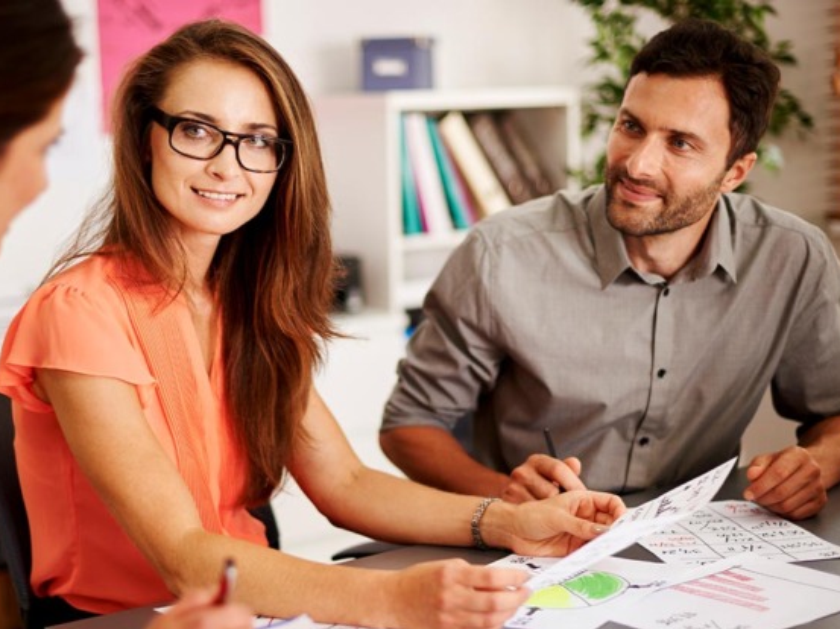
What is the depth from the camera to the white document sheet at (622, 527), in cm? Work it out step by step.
Edge pixels: (528, 582), (728, 476)
Actual size across the line of sight: about 26.7 cm
Size in pixels = sqrt((728 - 528)^2 + (582 - 476)^2) = 226 px
Focal length: about 1330 px
Distance from the camera = focal length * actual size / size in pixels = 1330 * 26.7 / 226 = 157.1 cm
